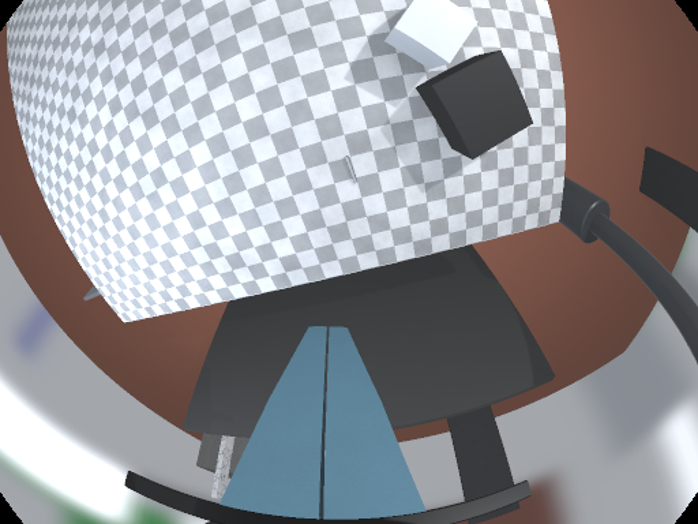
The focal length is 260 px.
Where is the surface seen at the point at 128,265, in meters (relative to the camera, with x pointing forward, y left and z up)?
(0.355, 0.402, -0.006)

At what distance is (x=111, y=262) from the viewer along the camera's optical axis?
1.148 feet

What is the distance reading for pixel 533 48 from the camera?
18.7 centimetres

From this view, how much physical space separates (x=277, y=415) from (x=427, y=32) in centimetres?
27.5

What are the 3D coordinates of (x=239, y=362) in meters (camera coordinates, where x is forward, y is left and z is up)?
(0.687, 0.326, -0.298)

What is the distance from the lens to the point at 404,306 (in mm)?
708

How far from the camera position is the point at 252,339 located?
29.70 inches

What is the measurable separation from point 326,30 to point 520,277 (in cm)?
185.0

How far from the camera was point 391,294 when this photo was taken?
0.761 m

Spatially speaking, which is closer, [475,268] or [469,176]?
[469,176]

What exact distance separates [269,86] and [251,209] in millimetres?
154

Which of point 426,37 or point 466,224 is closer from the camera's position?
point 426,37

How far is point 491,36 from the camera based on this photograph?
0.618 feet

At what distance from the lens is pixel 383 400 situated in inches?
19.71

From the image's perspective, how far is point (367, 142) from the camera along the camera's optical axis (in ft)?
0.894

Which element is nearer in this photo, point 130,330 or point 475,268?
point 475,268

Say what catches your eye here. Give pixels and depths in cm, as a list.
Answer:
- block (431, 32): 15.6 cm
- box (476, 104): 19.4 cm

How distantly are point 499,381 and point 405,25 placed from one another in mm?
607
